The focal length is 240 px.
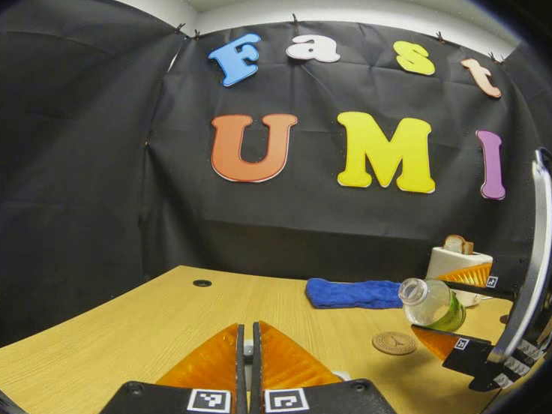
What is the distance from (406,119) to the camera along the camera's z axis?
0.727 meters

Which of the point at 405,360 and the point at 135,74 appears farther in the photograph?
the point at 135,74

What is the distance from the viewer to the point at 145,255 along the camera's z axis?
837 millimetres

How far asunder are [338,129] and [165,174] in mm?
674

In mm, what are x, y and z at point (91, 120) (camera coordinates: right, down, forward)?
(-634, -373, 614)

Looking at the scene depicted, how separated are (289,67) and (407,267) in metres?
0.986

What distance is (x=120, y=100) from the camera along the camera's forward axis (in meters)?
0.716

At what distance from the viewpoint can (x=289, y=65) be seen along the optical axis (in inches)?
34.38

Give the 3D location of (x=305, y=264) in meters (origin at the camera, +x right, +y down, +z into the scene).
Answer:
(0.099, 0.209, 0.753)

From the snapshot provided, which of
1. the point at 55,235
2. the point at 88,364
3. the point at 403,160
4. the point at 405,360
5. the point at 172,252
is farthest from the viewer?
the point at 172,252

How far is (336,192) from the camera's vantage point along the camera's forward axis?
760mm

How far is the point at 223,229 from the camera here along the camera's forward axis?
0.800 m

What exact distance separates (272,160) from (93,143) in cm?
64.9

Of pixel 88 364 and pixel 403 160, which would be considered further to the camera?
pixel 403 160

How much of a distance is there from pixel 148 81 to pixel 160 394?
118.5 cm

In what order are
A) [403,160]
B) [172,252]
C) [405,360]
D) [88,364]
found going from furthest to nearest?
[172,252], [403,160], [405,360], [88,364]

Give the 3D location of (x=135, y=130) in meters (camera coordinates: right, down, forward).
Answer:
(-0.552, -0.364, 0.803)

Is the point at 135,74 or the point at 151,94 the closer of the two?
the point at 135,74

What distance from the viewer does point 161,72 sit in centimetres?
88.9

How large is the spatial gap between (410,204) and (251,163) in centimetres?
56.4

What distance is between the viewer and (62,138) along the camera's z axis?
519 millimetres

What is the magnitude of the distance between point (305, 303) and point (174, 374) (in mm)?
516

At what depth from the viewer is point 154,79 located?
85.6 cm
